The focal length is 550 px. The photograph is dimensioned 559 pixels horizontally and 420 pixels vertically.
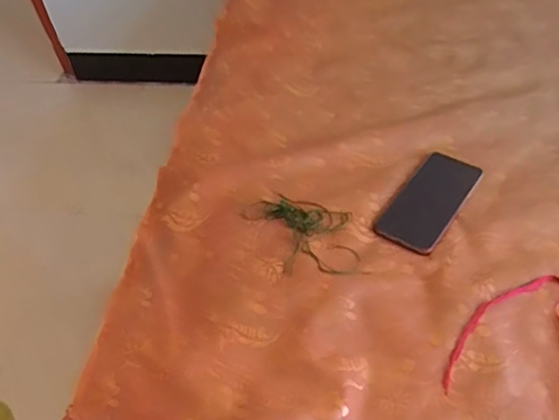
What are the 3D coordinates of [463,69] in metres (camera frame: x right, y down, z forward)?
(0.290, -0.222, 0.870)

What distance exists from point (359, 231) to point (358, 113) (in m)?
0.22

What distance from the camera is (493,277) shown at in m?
0.61

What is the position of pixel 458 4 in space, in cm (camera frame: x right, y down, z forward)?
(32.6, -37.5, 100.3)

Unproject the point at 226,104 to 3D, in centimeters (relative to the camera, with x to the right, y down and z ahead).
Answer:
(-8.2, -16.3, 84.9)

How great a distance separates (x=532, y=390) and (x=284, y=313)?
0.851 feet

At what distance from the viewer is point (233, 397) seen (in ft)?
1.80

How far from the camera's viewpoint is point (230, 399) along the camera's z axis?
0.55 metres

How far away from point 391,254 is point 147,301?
0.29 m

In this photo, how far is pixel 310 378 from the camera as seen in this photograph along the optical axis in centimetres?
55.6

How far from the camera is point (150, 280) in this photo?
0.67 meters

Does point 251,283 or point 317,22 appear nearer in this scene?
point 251,283

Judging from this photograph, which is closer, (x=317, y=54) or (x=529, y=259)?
(x=529, y=259)

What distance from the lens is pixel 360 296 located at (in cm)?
61.4

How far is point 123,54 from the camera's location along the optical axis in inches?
69.82

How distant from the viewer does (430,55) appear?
899 millimetres

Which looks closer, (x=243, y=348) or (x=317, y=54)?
(x=243, y=348)

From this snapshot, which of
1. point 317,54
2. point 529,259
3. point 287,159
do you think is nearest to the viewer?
point 529,259

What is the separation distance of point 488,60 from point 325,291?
20.12 inches

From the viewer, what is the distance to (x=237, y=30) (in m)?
0.94

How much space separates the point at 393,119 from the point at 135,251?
405 mm

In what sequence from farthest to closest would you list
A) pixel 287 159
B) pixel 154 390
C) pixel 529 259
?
pixel 287 159 > pixel 529 259 > pixel 154 390

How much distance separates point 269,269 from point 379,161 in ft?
0.75
